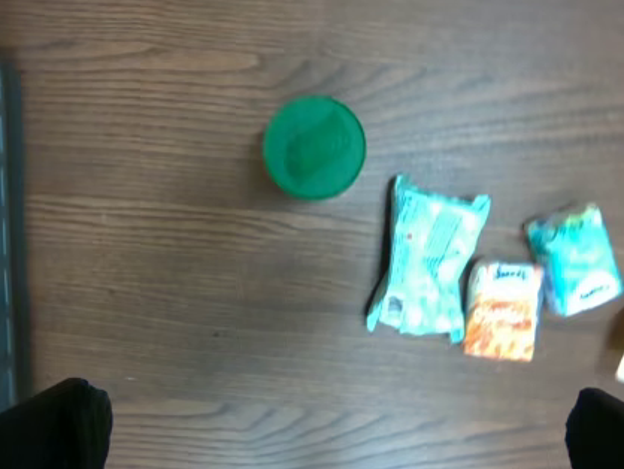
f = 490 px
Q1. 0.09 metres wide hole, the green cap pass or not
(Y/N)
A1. Y

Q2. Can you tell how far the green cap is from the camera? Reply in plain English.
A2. 0.300 metres from the camera.

